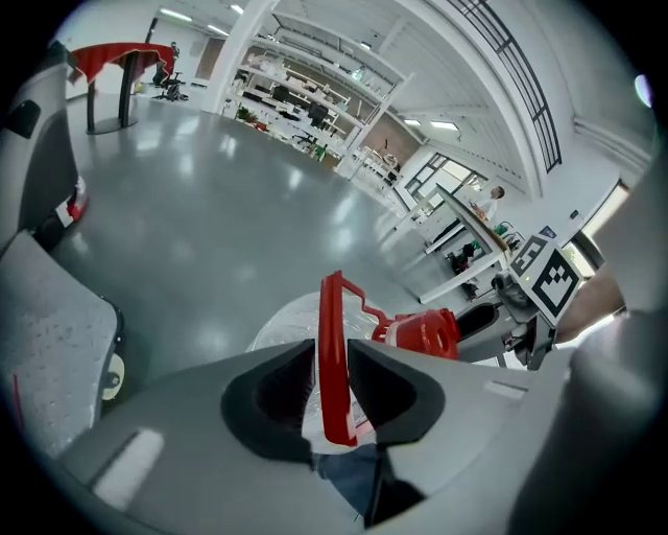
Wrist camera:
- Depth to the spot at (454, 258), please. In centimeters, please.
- 293.4 cm
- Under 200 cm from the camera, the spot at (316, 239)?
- yes
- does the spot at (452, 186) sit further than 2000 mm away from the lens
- yes
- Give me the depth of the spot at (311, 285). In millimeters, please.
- 756 mm
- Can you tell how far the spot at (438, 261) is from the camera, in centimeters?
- 237.2 cm
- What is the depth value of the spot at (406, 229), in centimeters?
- 225.2 cm
